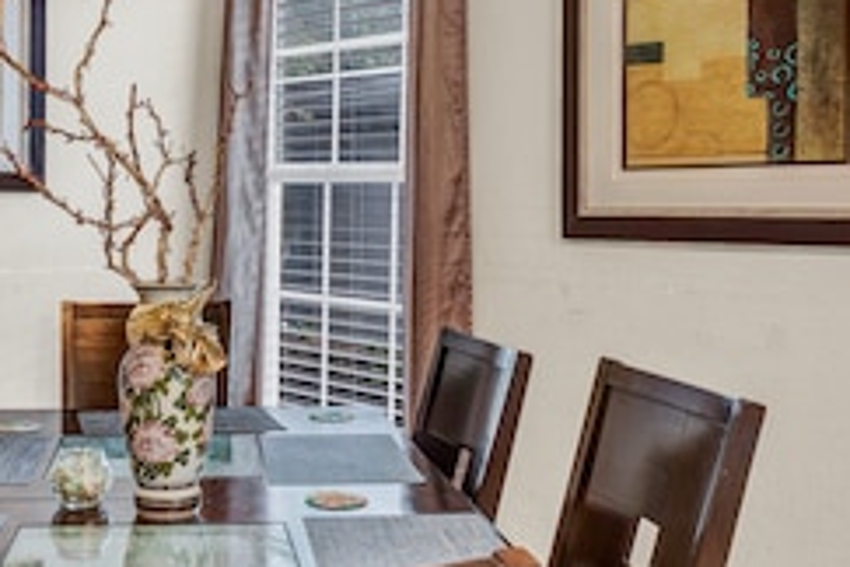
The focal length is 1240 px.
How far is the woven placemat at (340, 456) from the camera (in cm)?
225.0
